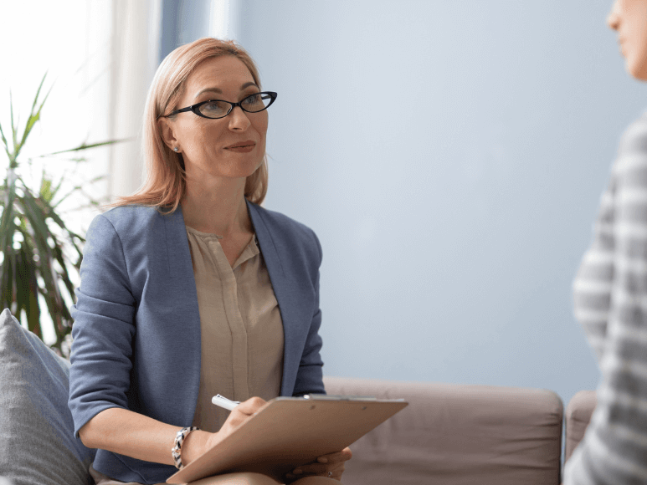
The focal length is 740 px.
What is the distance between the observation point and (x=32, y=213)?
2595mm

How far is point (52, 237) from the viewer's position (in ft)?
8.66

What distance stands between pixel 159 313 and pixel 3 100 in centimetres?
194

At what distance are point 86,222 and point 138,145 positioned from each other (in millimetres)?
444

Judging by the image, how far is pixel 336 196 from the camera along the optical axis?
11.5ft

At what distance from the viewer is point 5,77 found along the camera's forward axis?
302 cm

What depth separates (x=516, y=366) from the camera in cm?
307

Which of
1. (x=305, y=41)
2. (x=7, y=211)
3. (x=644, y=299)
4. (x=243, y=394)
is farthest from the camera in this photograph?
(x=305, y=41)

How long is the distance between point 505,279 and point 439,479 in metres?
1.18

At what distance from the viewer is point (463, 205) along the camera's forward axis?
322 cm

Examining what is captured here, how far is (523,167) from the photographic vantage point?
123 inches

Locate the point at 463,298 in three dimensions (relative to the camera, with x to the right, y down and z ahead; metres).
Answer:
(0.60, 0.24, 3.19)

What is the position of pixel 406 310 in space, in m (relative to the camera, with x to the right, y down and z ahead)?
(0.37, 0.30, 3.30)

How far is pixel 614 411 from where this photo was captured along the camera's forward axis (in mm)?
620

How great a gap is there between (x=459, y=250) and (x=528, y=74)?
80 centimetres

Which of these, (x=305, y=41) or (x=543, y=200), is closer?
(x=543, y=200)

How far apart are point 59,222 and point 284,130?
4.39 feet

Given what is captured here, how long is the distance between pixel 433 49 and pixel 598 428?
2892mm

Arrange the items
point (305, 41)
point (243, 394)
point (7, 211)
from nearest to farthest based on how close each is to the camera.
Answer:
point (243, 394)
point (7, 211)
point (305, 41)

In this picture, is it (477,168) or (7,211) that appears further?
(477,168)

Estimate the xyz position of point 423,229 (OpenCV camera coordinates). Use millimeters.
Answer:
(443, -58, 3293)

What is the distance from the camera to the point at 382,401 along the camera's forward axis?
126 cm

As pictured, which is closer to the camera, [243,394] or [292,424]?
[292,424]
